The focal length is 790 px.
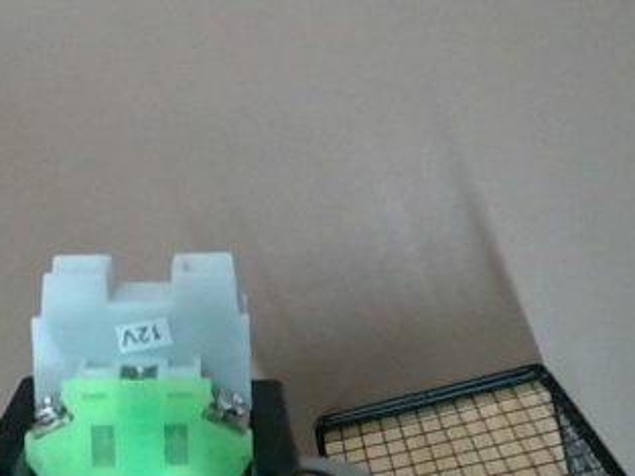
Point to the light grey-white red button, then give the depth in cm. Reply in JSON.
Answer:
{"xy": [140, 414], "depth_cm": 12.7}

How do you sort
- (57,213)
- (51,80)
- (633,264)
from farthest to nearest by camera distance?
1. (633,264)
2. (57,213)
3. (51,80)

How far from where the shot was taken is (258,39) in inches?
18.23

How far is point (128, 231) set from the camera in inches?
19.61

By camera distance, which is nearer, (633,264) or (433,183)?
(433,183)

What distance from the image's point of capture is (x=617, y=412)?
1.895 ft

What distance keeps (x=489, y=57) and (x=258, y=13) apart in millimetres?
141

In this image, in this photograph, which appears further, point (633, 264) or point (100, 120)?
point (633, 264)

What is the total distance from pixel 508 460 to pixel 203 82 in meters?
0.291

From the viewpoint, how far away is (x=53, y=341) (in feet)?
0.423

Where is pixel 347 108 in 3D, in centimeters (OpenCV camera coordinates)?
(1.8, -8.0, 48.4)

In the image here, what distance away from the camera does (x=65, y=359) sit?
13.0 cm

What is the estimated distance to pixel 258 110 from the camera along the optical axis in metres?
0.479

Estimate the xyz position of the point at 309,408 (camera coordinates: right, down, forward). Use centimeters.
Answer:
(-0.8, 11.5, 55.6)

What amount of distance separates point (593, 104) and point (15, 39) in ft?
1.160

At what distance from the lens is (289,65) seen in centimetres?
47.1

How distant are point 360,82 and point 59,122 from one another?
0.187 meters

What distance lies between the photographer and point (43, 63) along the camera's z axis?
454 millimetres
